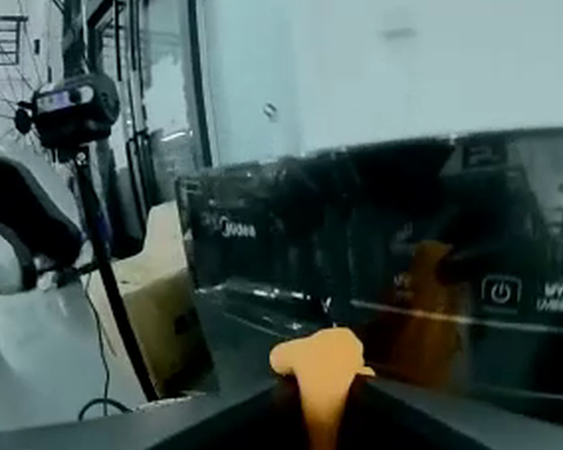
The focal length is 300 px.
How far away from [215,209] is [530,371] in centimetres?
24.3

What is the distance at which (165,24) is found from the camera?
1.823 meters

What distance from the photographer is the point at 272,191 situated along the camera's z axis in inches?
7.85

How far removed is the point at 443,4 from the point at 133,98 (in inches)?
85.86

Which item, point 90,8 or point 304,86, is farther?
point 90,8

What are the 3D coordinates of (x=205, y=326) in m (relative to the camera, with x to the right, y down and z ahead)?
(-0.083, 0.106, 0.308)

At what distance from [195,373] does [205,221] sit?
110.6cm

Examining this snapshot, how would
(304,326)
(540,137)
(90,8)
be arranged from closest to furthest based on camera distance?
(540,137), (304,326), (90,8)

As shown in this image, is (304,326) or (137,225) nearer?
(304,326)

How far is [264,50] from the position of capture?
1.422m

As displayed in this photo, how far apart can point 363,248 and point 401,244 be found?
22 mm

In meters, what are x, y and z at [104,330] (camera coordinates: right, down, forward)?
(-0.815, 0.466, 1.245)

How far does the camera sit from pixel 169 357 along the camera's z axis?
1.097 meters

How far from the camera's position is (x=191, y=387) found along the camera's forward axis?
1077 millimetres

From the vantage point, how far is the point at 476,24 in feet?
1.963

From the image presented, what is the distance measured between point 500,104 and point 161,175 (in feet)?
7.048

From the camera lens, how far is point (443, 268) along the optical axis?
131mm

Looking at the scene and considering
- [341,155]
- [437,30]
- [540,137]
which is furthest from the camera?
[437,30]

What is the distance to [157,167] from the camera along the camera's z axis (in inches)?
86.84

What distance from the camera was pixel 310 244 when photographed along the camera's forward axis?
0.185 meters

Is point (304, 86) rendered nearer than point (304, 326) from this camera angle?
No

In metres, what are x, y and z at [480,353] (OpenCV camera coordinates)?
(0.099, 0.066, 0.123)

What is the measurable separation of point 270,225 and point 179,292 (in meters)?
1.045
